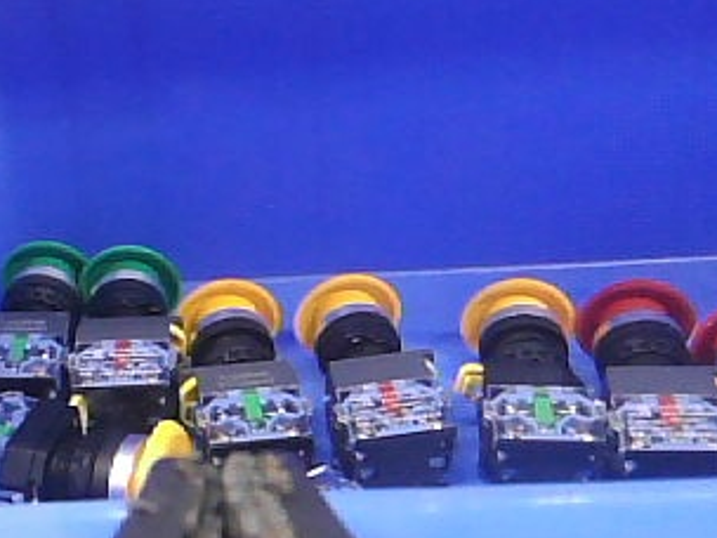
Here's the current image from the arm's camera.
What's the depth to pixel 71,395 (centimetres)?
37.3cm
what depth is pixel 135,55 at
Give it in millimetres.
411mm
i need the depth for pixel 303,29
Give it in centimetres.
41.2cm
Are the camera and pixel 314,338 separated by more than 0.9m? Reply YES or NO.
NO
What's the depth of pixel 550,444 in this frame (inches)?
13.9in
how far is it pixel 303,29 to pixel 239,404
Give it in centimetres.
13.9cm
